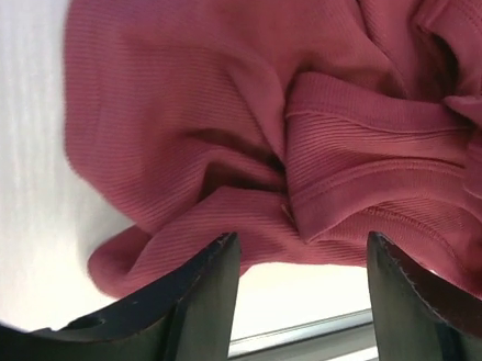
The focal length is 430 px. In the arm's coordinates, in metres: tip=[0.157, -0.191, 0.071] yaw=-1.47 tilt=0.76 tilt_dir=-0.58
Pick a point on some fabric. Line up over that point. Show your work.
Fabric: pixel (299, 88)
Going straight down, the gripper lands at: (263, 216)
Error right in the picture: about 0.020 m
Error up in the picture: about 0.050 m
Picture right, in the arm's axes = (cos(yaw), sin(yaw)) = (cos(-1.47), sin(-1.47)) = (0.101, -0.995)
Picture up, in the arm's axes = (-sin(yaw), cos(yaw)) = (0.995, 0.101)
Move = error right * picture right + error up * picture up = 0.020 * (0.101, -0.995) + 0.050 * (0.995, 0.101) = (0.052, -0.015) m
New position = tip + move = (0.157, -0.191) + (0.052, -0.015) = (0.209, -0.206) m
Length of the move = sqrt(0.052^2 + (-0.015)^2) = 0.054 m
Already lined up (within 0.02 m)? 0.054 >= 0.02, so no
